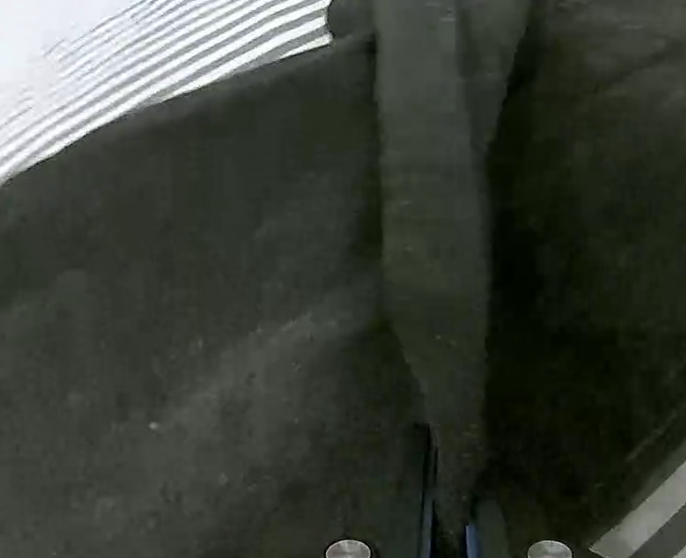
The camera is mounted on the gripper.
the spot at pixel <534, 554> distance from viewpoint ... 2.9 in
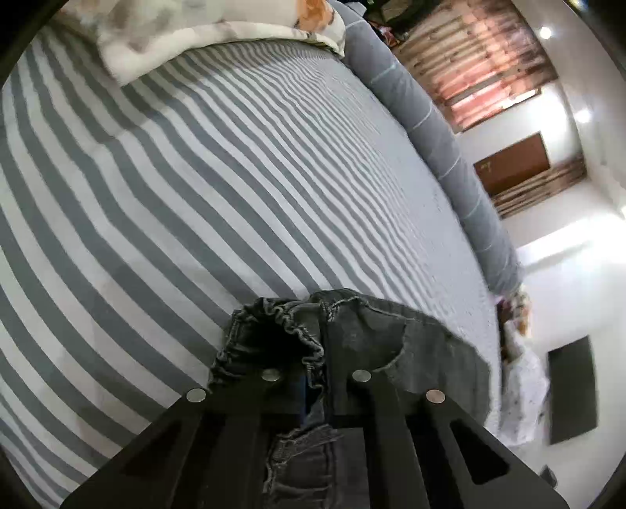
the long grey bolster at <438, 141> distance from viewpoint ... 24.3 in
